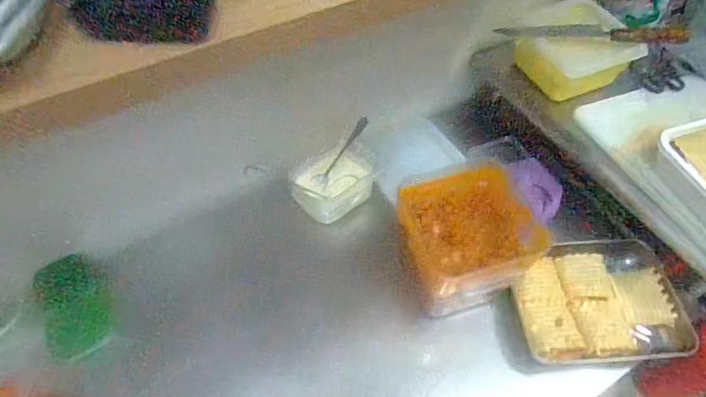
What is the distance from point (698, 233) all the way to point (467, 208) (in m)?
0.319

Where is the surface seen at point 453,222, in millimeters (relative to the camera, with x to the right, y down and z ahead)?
(153, 36, 689)

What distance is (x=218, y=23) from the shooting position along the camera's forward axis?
39.1 cm

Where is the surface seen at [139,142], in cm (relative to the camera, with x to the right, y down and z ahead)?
(-35.1, -9.2, 74.1)

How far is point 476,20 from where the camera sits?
2.831 feet

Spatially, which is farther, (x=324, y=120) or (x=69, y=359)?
(x=324, y=120)

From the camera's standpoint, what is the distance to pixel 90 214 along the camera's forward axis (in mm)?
702

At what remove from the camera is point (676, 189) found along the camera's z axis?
655 mm

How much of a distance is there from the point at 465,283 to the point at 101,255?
55.3cm

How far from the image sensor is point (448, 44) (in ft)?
2.887

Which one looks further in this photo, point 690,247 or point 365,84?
point 365,84

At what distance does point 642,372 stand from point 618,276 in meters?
0.692

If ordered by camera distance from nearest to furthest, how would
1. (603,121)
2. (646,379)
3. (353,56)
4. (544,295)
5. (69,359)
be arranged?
(69,359) < (544,295) < (603,121) < (353,56) < (646,379)

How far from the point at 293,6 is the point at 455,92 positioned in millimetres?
555

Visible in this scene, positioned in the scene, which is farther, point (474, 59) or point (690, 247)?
point (474, 59)

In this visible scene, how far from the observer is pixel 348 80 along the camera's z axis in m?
0.865

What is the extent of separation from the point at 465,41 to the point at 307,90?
32.3 centimetres

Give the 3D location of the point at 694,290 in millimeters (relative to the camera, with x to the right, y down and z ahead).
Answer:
(552, 148, 729)

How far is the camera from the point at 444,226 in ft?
2.266

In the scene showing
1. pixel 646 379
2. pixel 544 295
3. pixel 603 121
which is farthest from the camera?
pixel 646 379

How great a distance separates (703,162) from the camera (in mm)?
666

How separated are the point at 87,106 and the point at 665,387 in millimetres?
1466

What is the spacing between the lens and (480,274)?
61.2 centimetres
